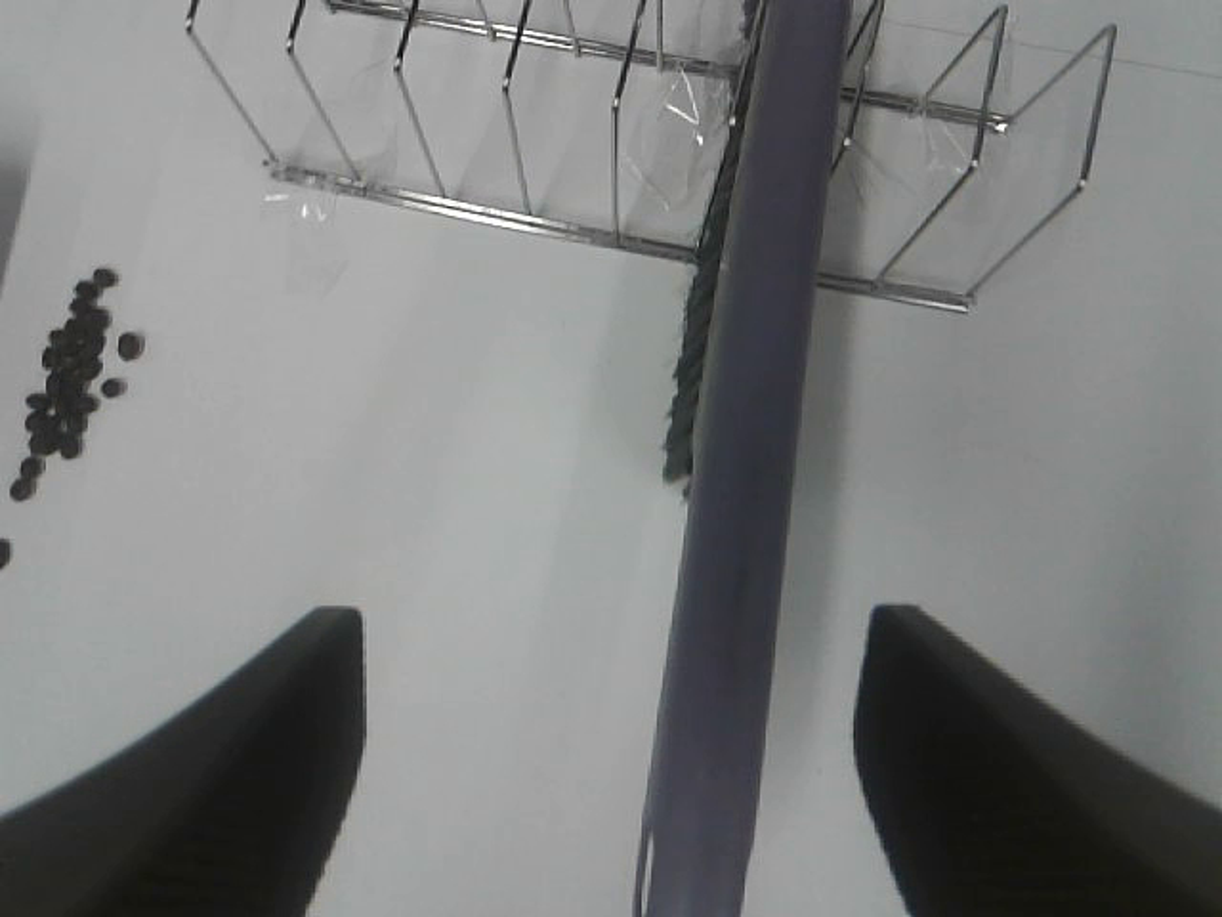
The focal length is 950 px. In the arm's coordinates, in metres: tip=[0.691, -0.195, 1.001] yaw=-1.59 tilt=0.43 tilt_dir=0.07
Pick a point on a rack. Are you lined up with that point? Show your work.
Rack: pixel (489, 214)
Where the gripper would land: (621, 544)
Gap right in the picture ≈ -0.058 m
Gap up in the picture ≈ 0.139 m
Picture right, in the arm's axes = (cos(yaw), sin(yaw)) = (cos(-1.59), sin(-1.59)) = (-0.019, -1.000)
Picture up, in the arm's axes = (-sin(yaw), cos(yaw)) = (1.000, -0.019)
Move = gap right × picture right + gap up × picture up = -0.058 × (-0.019, -1.000) + 0.139 × (1.000, -0.019) = (0.140, 0.055) m
New position = tip + move = (0.691, -0.195) + (0.140, 0.055) = (0.831, -0.140) m
Distance to move = √(0.140² + 0.055²) = 0.150 m
Lined up (within 0.02 m)? 0.150 ≥ 0.02, so no
